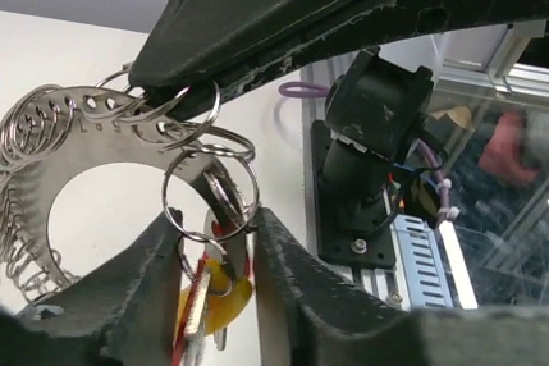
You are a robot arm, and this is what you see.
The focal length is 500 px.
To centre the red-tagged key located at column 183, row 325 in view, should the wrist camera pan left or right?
left
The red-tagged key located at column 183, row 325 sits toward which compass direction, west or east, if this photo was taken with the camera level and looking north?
west
